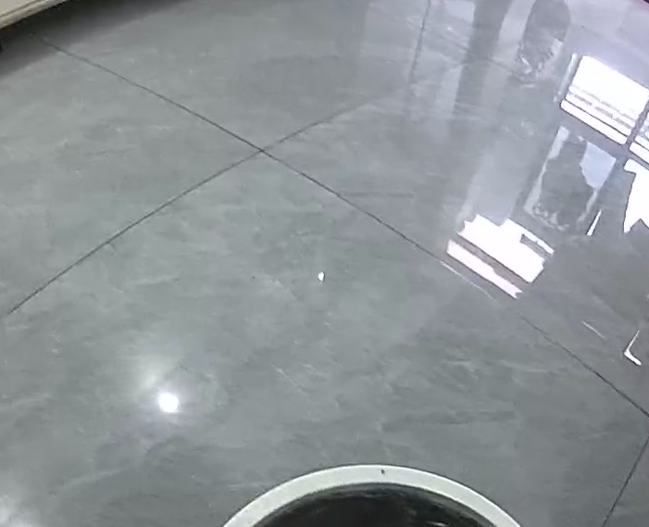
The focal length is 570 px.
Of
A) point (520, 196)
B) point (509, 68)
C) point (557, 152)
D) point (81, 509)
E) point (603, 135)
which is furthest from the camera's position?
point (509, 68)

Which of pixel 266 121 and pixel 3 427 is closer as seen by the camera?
pixel 3 427

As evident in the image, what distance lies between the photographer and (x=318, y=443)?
62.8cm

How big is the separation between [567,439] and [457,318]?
8.98 inches

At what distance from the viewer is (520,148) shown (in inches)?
45.04

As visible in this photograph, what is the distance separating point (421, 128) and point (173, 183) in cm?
50.7

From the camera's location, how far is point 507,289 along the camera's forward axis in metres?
0.835

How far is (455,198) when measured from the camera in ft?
3.214

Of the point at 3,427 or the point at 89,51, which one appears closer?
the point at 3,427

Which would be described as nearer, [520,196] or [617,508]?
[617,508]

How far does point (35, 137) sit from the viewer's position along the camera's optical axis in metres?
1.051

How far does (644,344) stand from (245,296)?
2.021 ft

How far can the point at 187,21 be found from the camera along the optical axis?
4.863 feet

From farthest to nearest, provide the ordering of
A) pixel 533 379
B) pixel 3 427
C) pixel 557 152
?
pixel 557 152 > pixel 533 379 > pixel 3 427

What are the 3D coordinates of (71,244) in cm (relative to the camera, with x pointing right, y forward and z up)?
(-39.2, 83.2, 4.9)

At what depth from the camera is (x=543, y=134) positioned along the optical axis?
3.969ft

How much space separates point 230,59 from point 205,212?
1.917 feet

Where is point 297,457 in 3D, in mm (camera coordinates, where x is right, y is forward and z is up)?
(-32, 613, -216)

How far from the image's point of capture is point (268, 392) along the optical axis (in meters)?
0.671

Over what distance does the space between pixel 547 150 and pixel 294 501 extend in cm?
105.7

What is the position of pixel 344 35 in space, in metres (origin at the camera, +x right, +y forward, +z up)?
(0.042, 1.463, 0.627)

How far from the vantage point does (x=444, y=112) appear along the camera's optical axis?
1209 millimetres

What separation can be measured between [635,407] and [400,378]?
350 mm
